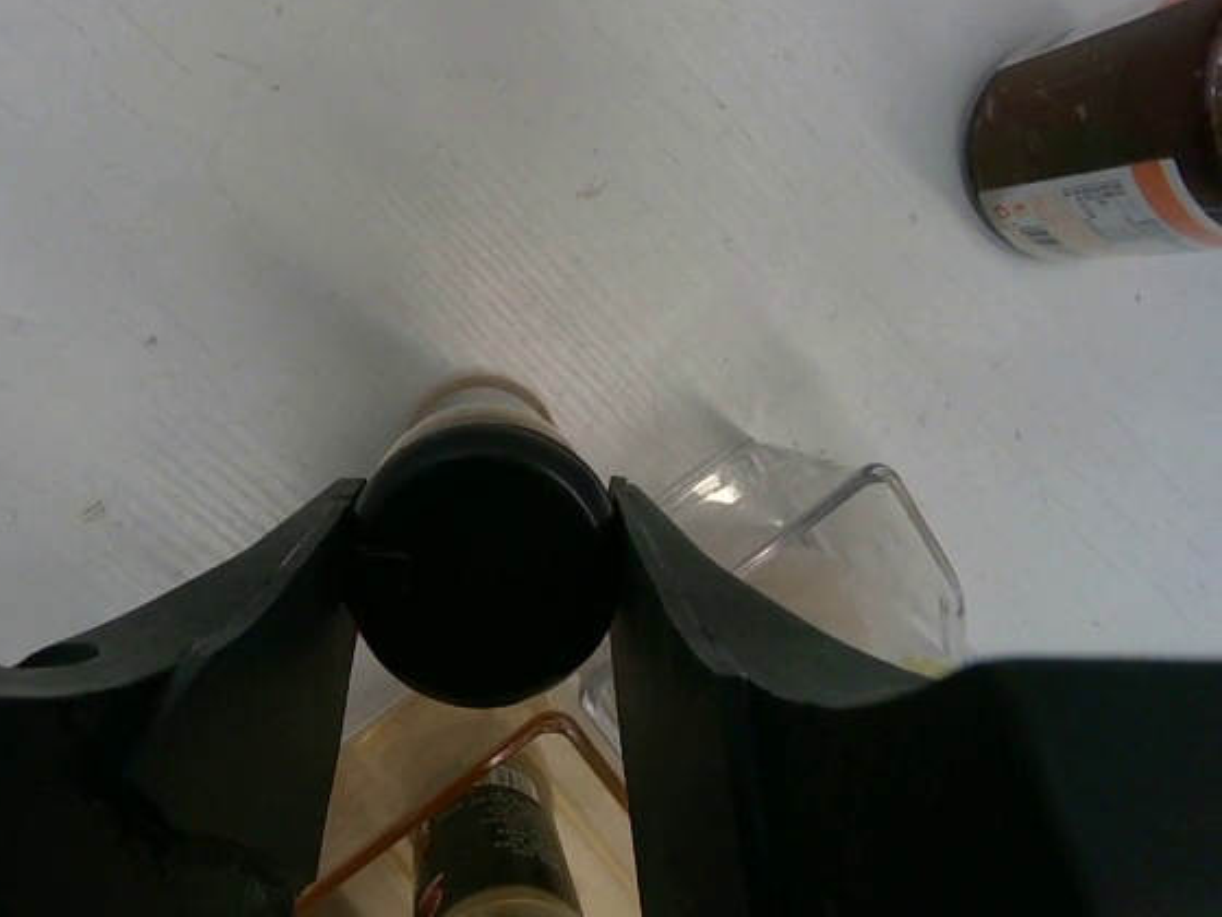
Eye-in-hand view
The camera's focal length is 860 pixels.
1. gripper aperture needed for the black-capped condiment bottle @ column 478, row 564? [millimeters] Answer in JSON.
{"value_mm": 40}
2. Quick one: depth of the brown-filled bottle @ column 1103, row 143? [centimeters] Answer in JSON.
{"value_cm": 18.9}
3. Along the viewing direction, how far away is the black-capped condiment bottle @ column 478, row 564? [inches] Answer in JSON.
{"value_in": 4.7}
